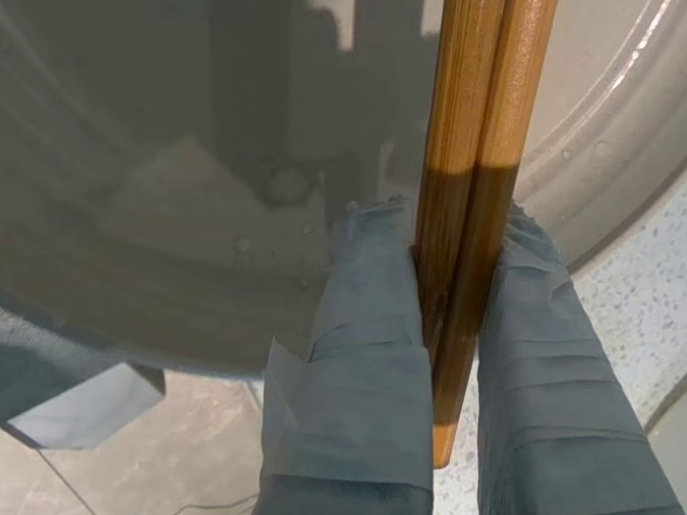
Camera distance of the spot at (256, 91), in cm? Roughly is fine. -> 14 centimeters
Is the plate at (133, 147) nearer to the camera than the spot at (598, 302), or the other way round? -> the plate at (133, 147)
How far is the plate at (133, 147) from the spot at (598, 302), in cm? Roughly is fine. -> 18 centimeters
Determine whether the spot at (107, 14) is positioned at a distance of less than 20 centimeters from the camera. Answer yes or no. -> yes
